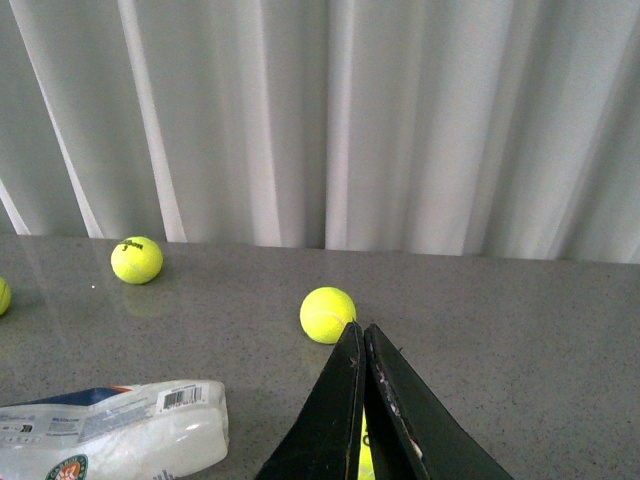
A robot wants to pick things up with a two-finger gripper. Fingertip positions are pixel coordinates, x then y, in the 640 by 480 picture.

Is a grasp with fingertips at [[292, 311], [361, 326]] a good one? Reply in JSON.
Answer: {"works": true}

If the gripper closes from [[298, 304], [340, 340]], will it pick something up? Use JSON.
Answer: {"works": true}

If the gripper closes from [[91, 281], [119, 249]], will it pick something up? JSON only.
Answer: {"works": false, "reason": "misses"}

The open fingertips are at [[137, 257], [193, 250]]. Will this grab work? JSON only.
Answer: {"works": false, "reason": "finger_hits_object"}

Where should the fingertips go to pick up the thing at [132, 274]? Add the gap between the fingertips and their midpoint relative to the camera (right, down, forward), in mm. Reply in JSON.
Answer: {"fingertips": [[112, 275], [162, 247]], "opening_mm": 90, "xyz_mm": [-268, 24, 586]}

